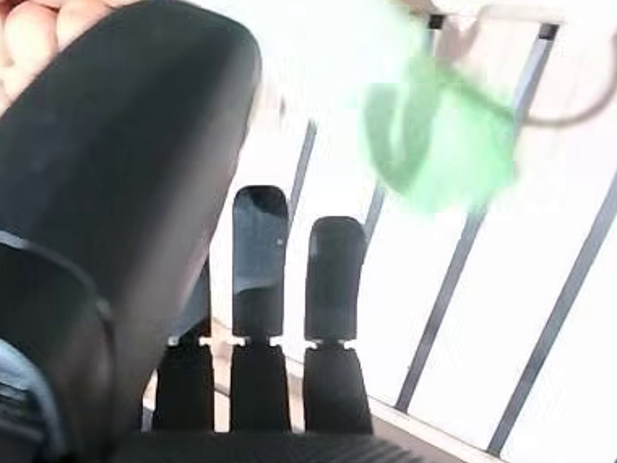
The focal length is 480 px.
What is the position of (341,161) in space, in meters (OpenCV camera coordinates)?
(0.026, -0.058, 0.442)

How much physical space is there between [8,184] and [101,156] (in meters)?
0.01

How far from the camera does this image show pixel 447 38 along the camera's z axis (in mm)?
406

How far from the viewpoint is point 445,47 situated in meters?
0.41

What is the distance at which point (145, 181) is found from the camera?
6.1cm

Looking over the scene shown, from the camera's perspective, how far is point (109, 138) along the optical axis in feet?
0.20

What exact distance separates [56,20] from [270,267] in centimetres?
43.7

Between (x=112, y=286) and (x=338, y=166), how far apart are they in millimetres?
396

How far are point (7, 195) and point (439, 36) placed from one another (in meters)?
0.40

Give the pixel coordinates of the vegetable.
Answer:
(384, 78)

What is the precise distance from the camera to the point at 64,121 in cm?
5.9

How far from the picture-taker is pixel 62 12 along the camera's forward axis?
0.43 meters

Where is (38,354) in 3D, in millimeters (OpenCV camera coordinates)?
(-27, 12, 45)

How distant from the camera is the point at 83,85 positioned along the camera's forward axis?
6.3 centimetres

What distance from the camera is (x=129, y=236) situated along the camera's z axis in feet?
0.19
